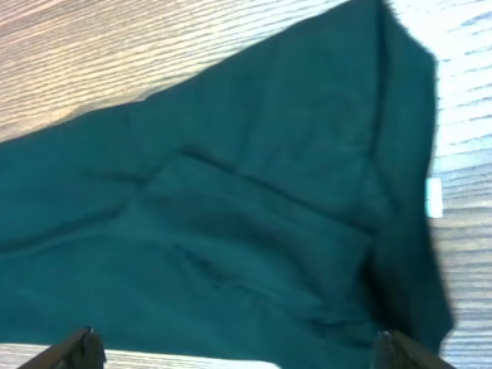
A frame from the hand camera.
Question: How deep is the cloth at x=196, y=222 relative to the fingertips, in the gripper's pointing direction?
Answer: I'd say 8.1 inches.

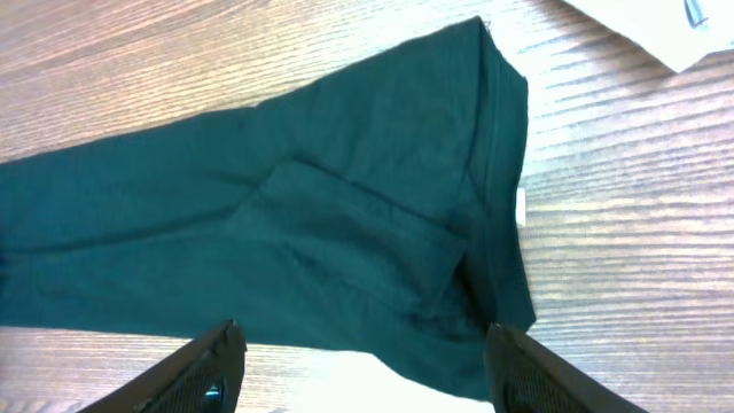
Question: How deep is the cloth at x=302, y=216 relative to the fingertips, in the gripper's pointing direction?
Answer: I'd say 7.9 inches.

